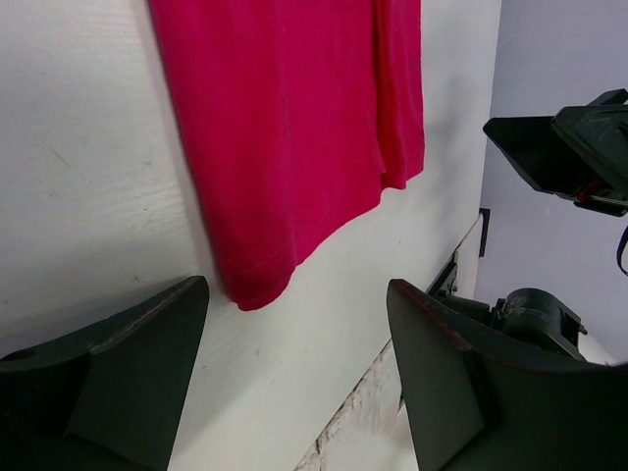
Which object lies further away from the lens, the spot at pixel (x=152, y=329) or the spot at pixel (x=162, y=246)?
It would be the spot at pixel (x=162, y=246).
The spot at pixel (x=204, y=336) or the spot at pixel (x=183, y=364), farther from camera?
The spot at pixel (x=204, y=336).
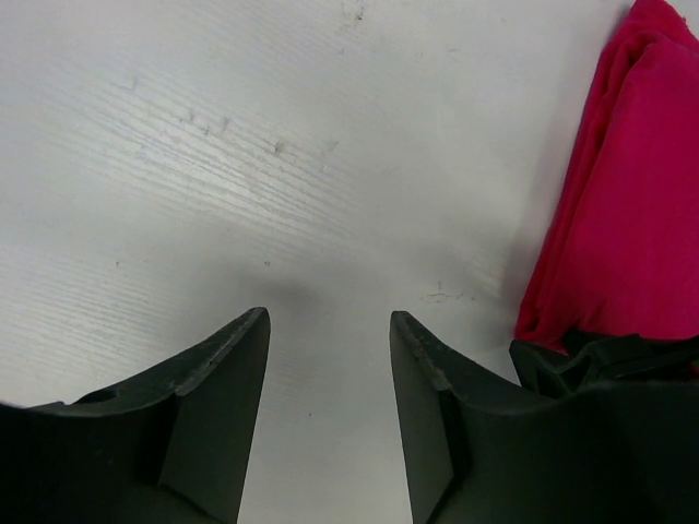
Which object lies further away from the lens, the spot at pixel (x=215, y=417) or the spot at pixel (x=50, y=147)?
It would be the spot at pixel (x=50, y=147).
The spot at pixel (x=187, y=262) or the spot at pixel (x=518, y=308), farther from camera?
The spot at pixel (x=518, y=308).
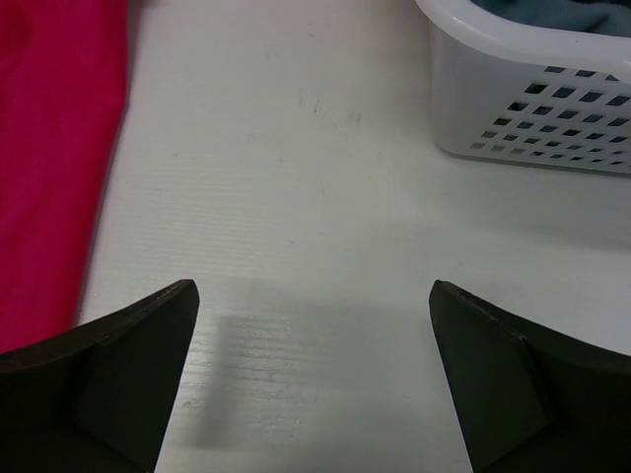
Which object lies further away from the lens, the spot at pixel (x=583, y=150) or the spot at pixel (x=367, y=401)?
It would be the spot at pixel (x=583, y=150).
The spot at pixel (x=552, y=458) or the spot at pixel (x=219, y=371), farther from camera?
The spot at pixel (x=219, y=371).
